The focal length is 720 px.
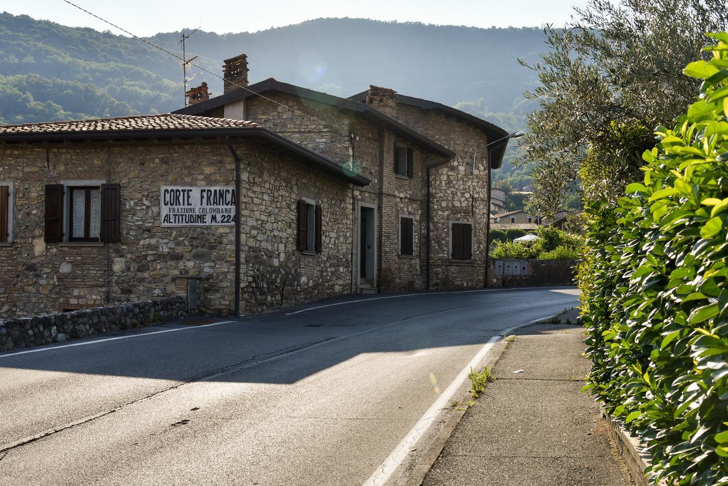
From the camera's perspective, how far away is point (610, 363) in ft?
17.6

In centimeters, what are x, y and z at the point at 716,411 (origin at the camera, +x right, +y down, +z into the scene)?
(119, 57, 243)

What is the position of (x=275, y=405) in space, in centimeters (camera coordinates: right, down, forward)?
(-86, 159, 704)

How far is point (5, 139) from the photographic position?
17.9 m

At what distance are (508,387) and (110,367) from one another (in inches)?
196

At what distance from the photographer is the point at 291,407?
6.93m

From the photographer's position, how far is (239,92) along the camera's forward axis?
24.5 meters

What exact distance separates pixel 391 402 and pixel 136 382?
298 centimetres

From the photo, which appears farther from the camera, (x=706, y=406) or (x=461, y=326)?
(x=461, y=326)

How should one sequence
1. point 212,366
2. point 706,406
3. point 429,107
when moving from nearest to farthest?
point 706,406 → point 212,366 → point 429,107

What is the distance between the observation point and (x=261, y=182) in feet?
59.1

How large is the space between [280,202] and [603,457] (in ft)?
48.6

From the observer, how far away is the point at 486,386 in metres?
7.69

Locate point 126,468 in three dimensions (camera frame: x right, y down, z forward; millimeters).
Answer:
(-1643, 1556, 4977)

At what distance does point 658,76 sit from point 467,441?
6.98 metres

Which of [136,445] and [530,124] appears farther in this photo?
[530,124]

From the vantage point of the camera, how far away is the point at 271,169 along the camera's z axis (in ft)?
61.2

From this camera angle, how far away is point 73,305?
18.0m

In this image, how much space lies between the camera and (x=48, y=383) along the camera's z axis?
799cm

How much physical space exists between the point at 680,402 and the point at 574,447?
262cm

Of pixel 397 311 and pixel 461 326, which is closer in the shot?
pixel 461 326

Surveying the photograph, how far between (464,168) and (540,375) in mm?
23038

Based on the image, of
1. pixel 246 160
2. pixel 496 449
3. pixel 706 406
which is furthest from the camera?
pixel 246 160
